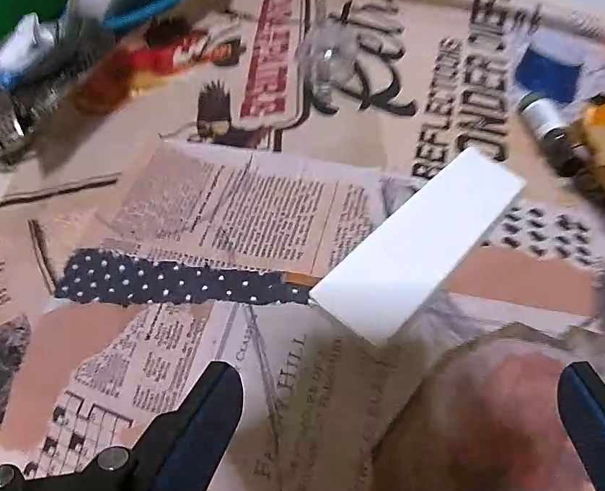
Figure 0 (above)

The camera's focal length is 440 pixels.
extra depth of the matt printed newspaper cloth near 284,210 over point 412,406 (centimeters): 7.9
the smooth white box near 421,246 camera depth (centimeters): 24.5
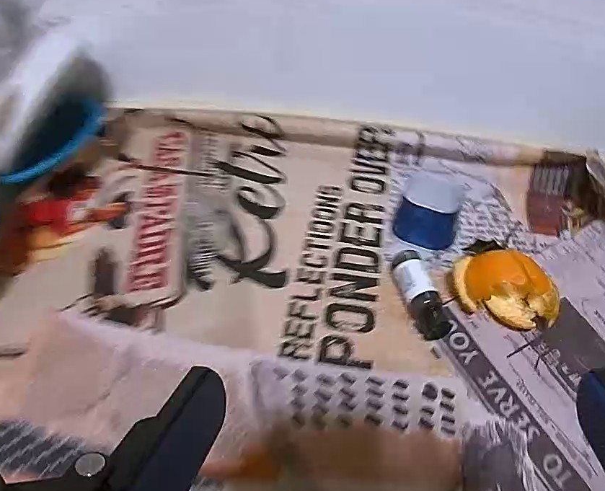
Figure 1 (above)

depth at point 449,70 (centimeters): 43.3
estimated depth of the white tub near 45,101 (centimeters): 38.7
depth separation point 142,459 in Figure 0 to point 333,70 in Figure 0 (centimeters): 29.9
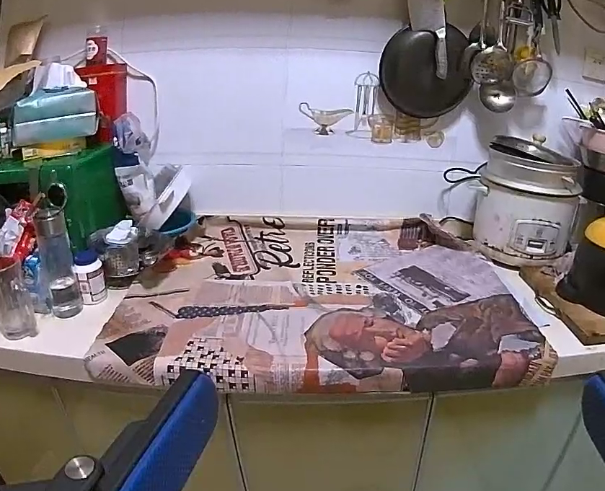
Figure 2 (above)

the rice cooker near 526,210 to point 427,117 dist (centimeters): 33.0
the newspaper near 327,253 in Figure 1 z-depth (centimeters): 39.3
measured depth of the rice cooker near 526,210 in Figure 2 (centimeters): 86.1
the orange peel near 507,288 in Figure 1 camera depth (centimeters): 32.4
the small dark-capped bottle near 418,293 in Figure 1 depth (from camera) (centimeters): 33.0
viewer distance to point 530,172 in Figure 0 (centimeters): 29.2
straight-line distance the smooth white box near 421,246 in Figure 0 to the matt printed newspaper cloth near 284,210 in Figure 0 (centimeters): 9.4
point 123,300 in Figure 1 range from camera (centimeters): 35.8
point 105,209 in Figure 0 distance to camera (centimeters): 31.0
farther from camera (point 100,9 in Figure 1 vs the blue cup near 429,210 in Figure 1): point 100,9 in Figure 1
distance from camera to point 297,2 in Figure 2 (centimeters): 93.0
